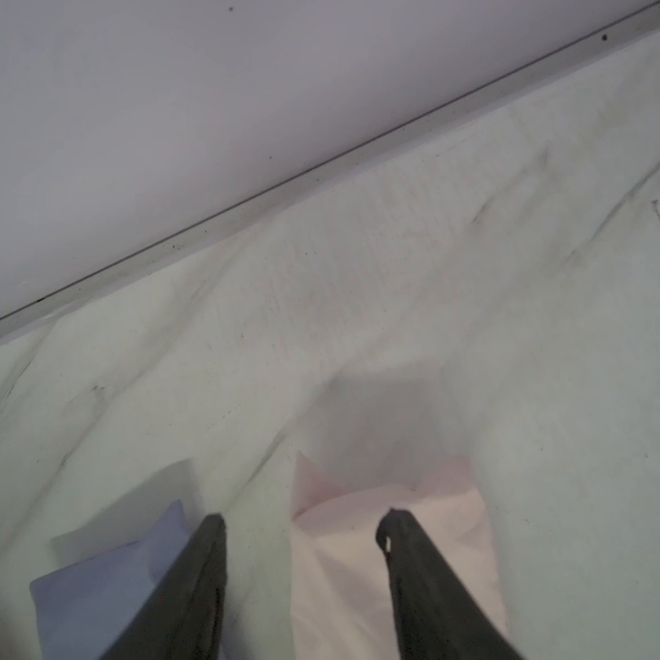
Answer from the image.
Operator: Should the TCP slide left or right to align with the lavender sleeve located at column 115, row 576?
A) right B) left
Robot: B)
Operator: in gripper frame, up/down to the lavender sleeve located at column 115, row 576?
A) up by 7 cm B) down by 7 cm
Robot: B)
